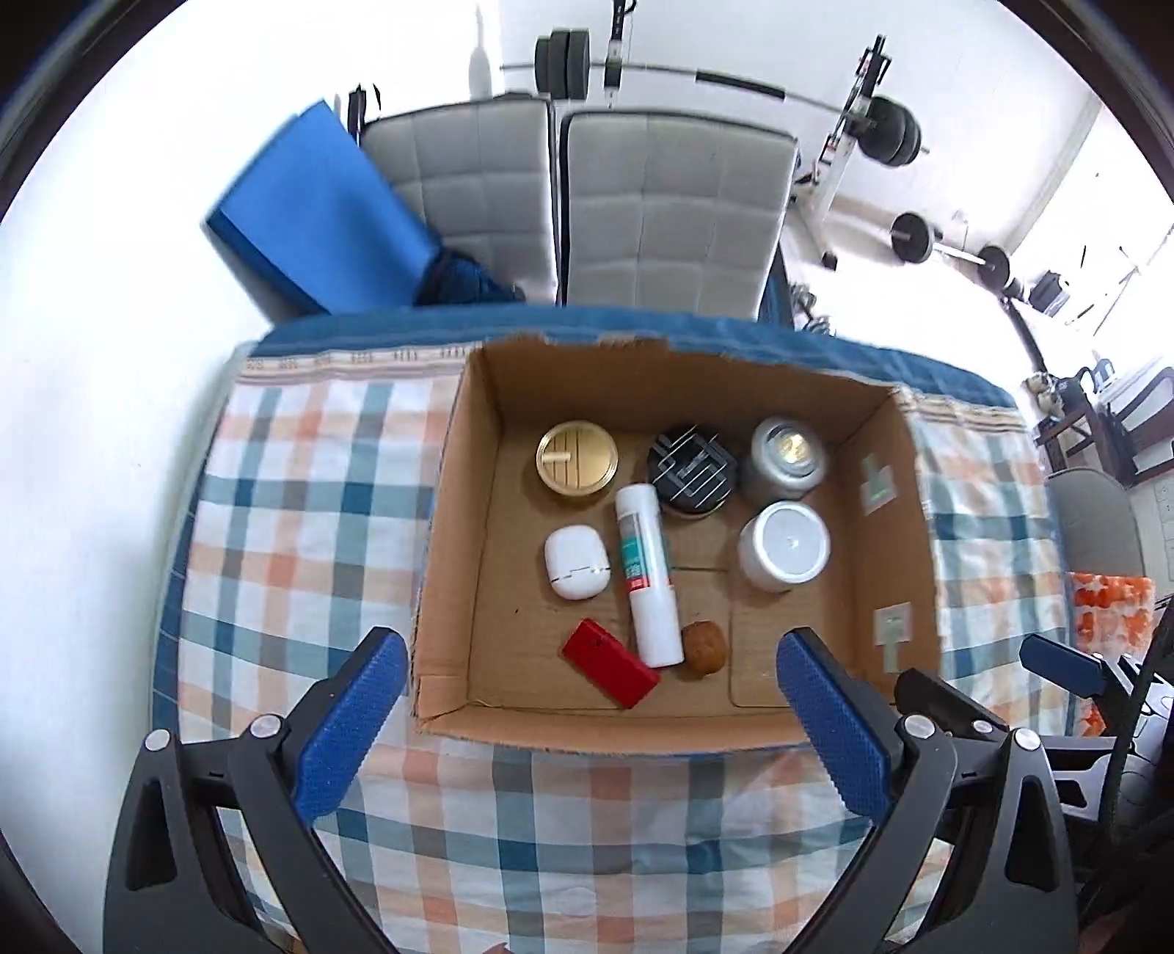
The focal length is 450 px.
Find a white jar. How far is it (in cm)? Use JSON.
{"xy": [784, 545], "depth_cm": 31.7}
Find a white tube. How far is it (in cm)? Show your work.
Position in the image: (646, 563)
Edges: (631, 484), (664, 668)
Span in the image = √((664 - 631)² + (668 - 484)²) = 187 px
True span ≈ 13.7 cm
Distance from the camera = focal length · true span / span in the image = 450 · 13.7 / 187 = 33.0 cm
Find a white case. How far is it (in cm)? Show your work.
Position in the image: (577, 563)
Edges: (568, 525), (585, 599)
Span in the image = √((585 - 568)² + (599 - 525)²) = 76 px
True span ≈ 5.5 cm
Distance from the camera = focal length · true span / span in the image = 450 · 5.5 / 76 = 32.6 cm
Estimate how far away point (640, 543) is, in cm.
32.5
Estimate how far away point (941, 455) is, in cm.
39.2
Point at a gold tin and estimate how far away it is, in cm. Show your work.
Position in the image: (577, 461)
Edges: (536, 459), (618, 459)
Span in the image = 618 - 536 = 82 px
True span ≈ 6.3 cm
Distance from the camera = focal length · true span / span in the image = 450 · 6.3 / 82 = 34.6 cm
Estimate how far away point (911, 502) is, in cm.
27.7
